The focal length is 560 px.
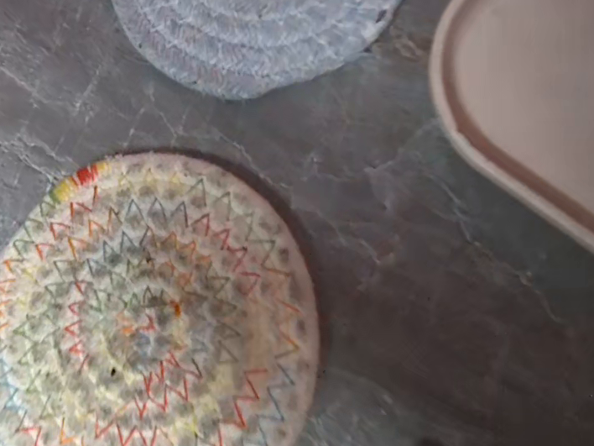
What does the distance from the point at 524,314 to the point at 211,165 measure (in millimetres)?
96

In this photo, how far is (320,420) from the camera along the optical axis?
0.179 metres

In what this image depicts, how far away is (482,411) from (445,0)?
115 mm

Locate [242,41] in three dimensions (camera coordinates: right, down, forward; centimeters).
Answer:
(-1.9, -5.6, 18.3)

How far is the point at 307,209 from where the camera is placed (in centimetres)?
18.4

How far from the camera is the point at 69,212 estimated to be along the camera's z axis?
0.570 ft

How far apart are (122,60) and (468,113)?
11.1 cm

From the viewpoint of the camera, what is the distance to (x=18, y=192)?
17.9 cm

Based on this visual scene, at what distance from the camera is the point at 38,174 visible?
18.0cm

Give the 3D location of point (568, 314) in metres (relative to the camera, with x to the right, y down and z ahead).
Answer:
(0.071, 0.022, 0.185)

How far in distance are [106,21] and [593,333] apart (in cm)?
17.1

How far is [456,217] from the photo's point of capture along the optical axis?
185 mm

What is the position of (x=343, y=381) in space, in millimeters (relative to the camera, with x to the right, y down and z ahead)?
(11, 42, 180)

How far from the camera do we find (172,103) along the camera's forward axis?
0.185 m

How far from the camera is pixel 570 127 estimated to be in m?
0.186

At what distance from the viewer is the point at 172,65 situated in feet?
0.590

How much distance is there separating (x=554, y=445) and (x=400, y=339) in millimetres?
44

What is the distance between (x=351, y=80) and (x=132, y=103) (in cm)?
7.2
